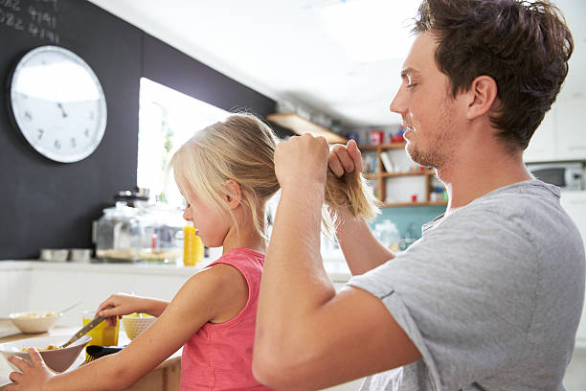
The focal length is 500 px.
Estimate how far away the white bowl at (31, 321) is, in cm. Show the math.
Edges: (8, 318), (59, 317)
Real size ≈ 15.8 cm
Apparent size = √((59 - 8)² + (318 - 317)²) = 51 px
Distance from the camera = focal length × real size / apparent size = 500 × 15.8 / 51 = 154.9 cm
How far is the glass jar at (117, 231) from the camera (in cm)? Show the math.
Edges: (117, 201), (117, 260)
Real size ≈ 35.0 cm
Apparent size = 260 - 201 = 59 px
Distance from the camera = focal length × real size / apparent size = 500 × 35.0 / 59 = 296.6 cm
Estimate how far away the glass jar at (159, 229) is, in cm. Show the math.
Edges: (162, 203), (162, 262)
Real size ≈ 36.4 cm
Apparent size = 262 - 203 = 59 px
Distance from the camera = focal length × real size / apparent size = 500 × 36.4 / 59 = 308.5 cm
